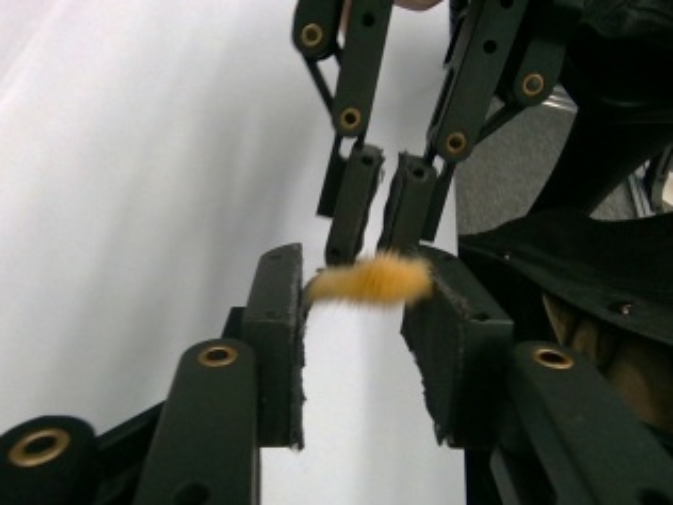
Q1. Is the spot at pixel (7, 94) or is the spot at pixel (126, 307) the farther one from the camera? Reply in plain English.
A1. The spot at pixel (7, 94).

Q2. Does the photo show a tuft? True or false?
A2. true

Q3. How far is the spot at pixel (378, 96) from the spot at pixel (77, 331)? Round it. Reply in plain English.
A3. The distance is about 0.23 metres.

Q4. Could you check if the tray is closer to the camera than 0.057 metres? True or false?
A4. No tray in view, so I can't say.

